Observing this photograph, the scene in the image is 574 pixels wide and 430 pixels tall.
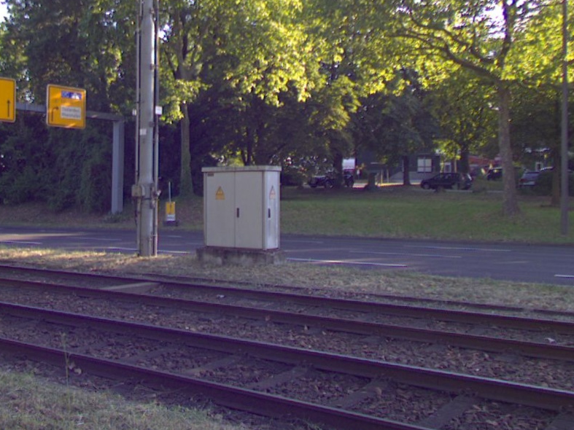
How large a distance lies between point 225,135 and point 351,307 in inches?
1395

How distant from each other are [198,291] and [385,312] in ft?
9.94

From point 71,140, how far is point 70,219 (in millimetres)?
5761

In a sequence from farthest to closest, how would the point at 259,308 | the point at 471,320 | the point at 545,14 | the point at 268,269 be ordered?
1. the point at 545,14
2. the point at 268,269
3. the point at 259,308
4. the point at 471,320

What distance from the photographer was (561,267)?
57.7ft

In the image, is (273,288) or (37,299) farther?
(273,288)

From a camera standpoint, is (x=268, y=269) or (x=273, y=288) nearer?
(x=273, y=288)

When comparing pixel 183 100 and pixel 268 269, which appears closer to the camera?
pixel 268 269

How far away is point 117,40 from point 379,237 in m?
17.7

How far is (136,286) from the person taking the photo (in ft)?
38.0

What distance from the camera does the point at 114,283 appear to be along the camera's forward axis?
40.6ft

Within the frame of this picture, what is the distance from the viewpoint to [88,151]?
4352 centimetres

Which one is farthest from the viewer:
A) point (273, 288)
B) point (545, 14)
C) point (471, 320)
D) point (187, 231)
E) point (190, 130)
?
point (190, 130)

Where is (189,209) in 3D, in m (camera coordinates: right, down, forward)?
(-5.28, -0.28, 39.06)

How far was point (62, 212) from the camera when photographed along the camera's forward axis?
4315 centimetres

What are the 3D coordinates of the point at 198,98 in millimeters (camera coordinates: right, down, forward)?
(-5495, -7072, 45235)

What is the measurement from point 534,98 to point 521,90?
4.56m

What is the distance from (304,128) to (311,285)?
107ft

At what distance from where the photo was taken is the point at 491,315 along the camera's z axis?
9958 mm

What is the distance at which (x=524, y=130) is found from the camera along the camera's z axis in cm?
3936

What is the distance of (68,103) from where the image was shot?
117ft

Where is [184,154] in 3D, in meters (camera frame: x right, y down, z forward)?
(-5.63, -3.20, 39.82)

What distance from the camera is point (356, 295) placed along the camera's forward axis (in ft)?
35.8
